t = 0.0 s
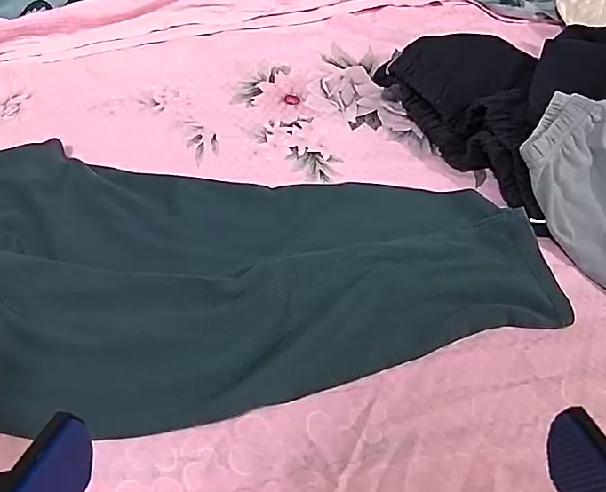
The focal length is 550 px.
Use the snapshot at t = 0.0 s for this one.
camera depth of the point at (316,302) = 38.5 cm.
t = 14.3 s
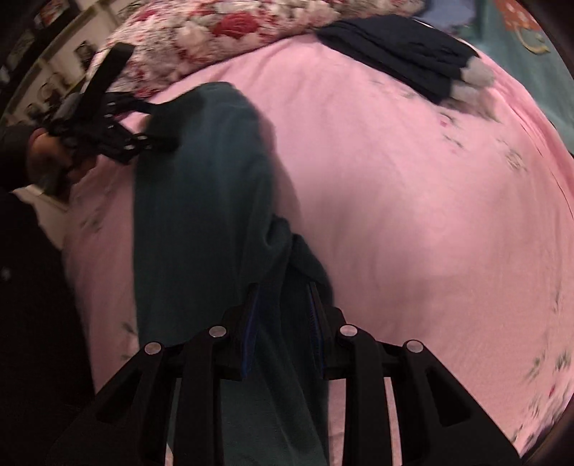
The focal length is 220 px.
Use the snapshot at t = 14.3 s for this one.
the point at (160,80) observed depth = 27.2 cm.
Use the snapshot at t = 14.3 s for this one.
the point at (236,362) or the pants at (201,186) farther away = The pants at (201,186).
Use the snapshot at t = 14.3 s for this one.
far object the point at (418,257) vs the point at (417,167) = The point at (417,167).
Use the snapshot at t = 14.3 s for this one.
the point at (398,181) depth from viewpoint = 15.5 cm.
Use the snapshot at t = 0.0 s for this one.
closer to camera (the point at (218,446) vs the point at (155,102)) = The point at (218,446).
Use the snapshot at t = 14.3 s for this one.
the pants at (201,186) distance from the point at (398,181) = 16.2 cm.
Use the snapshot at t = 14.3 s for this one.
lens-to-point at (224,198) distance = 16.3 cm.
